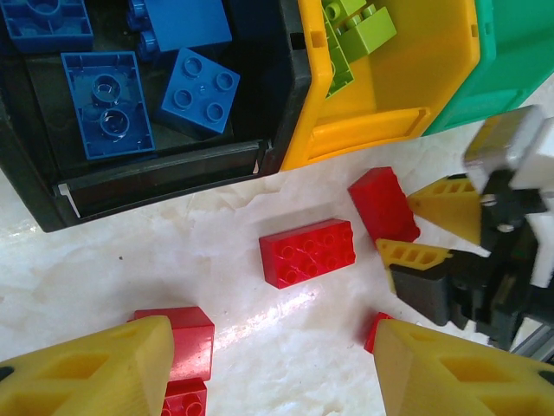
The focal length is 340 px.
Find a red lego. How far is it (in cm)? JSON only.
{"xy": [299, 255], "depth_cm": 22.2}
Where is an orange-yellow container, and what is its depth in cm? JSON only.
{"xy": [407, 81], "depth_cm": 23.5}
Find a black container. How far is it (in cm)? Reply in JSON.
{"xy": [66, 190], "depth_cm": 13.6}
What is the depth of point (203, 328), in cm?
18.3
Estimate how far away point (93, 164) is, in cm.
16.5
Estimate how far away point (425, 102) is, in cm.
22.7
